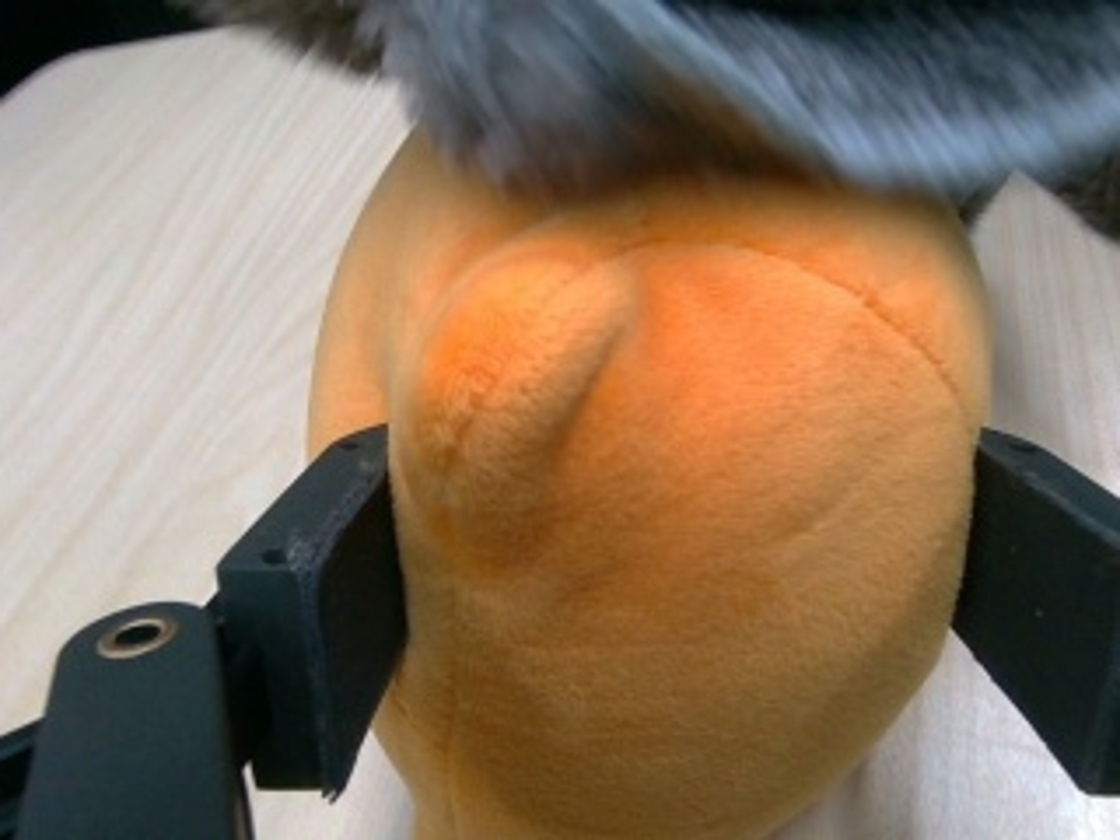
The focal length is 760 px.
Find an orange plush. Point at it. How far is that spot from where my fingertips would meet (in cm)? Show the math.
Where the fingertips would meet: pixel (673, 470), depth: about 11.4 cm
Orange plush: pixel (666, 362), depth: about 6.6 cm
Forward = object depth - fingertip depth = 6.6 - 11.4 = -4.8 cm
Right of the fingertips: about -0.5 cm
Down from the fingertips: about -1.3 cm
Distance = sqrt(forward^2 + right^2 + down^2) = sqrt((-4.8)^2 + (-0.5)^2 + (-1.3)^2) = 5.0 cm
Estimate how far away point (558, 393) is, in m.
0.064
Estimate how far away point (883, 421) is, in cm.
7.2
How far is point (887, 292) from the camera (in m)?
0.071
